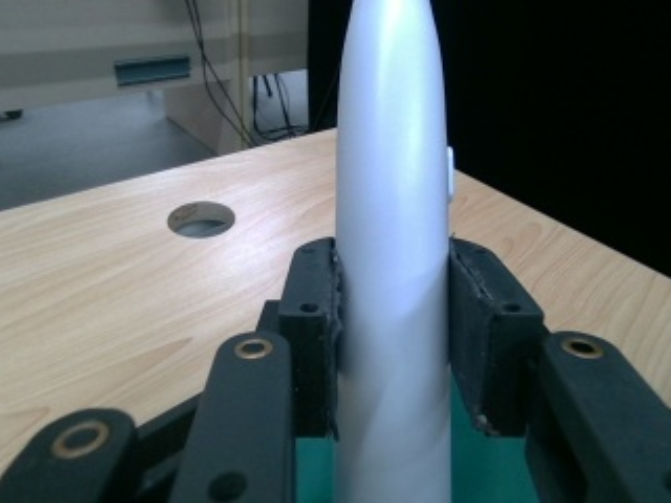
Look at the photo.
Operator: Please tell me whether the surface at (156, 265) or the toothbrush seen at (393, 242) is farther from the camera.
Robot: surface at (156, 265)
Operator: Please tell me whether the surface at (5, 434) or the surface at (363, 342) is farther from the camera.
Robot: surface at (5, 434)
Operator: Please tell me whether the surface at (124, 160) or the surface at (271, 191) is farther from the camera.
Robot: surface at (124, 160)
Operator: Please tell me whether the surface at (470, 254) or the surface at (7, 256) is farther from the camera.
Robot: surface at (7, 256)
